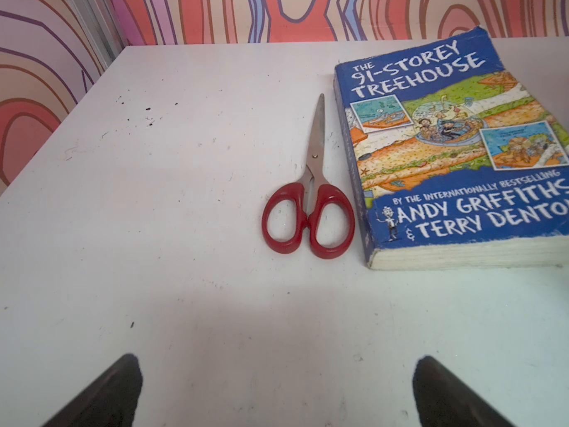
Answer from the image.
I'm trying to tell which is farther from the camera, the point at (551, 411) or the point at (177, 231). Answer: the point at (177, 231)
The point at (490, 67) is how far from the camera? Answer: 23.4 cm
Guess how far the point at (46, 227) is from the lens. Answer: 20.6 cm
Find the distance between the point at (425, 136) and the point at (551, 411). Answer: 15.6 cm
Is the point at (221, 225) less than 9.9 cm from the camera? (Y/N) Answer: N
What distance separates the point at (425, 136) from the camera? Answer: 20.5 cm
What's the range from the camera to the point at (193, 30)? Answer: 39.2 cm
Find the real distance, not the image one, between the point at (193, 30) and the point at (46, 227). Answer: 31.9 cm
